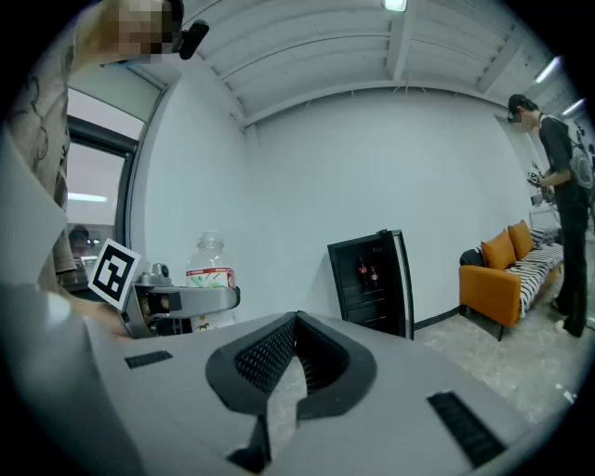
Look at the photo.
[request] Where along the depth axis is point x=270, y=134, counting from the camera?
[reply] 1.418 m
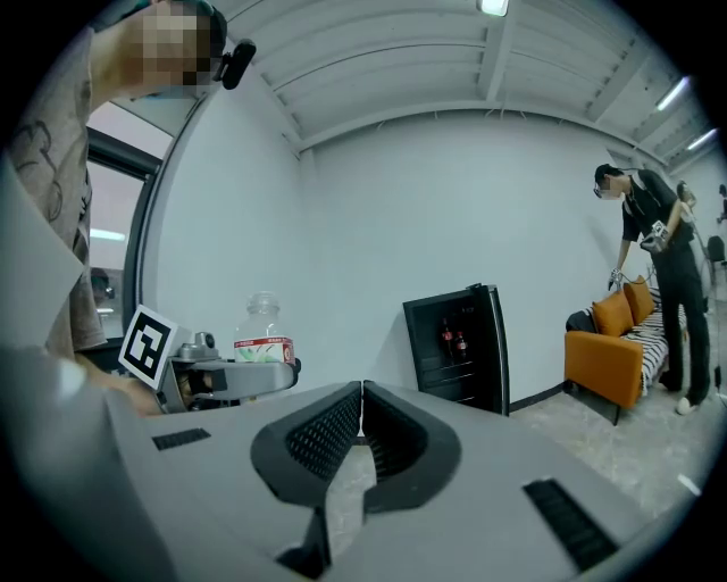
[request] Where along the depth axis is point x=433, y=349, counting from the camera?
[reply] 1.038 m
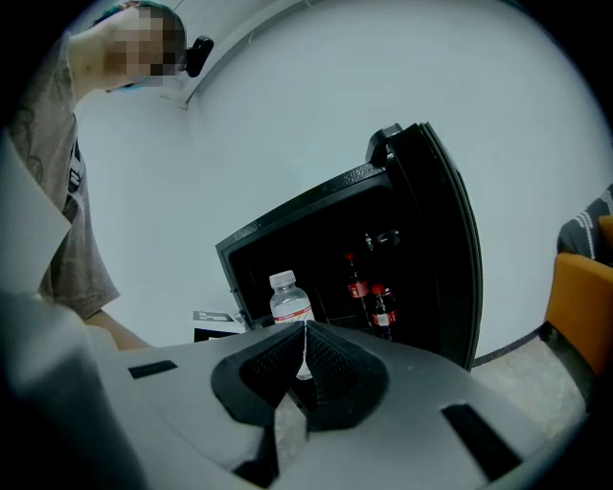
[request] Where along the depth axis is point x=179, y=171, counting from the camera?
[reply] 0.758 m
